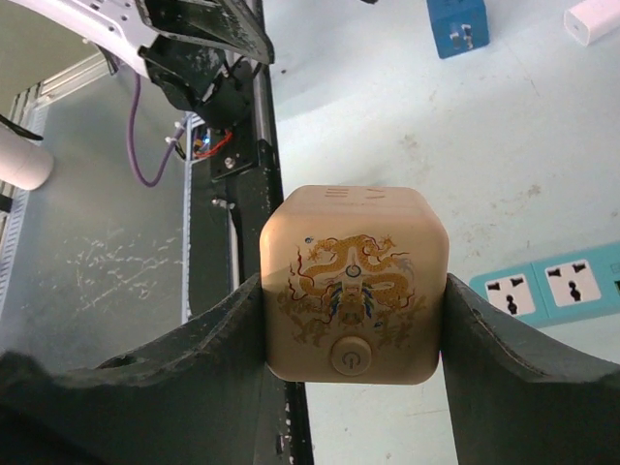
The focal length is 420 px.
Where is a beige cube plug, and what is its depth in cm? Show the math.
Location: (354, 239)
Edge pixels: (261, 282), (443, 287)
Size in pixels = sqrt((443 - 261)^2 + (287 - 282)^2) = 182 px
Actual size: about 5.4 cm
Depth = focal length * actual size / size in pixels = 420 * 5.4 / 182 = 12.5 cm
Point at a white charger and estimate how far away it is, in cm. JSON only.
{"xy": [599, 19], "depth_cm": 42.2}
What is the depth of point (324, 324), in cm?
12.6
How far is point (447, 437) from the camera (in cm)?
34.9
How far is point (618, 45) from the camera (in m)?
0.431
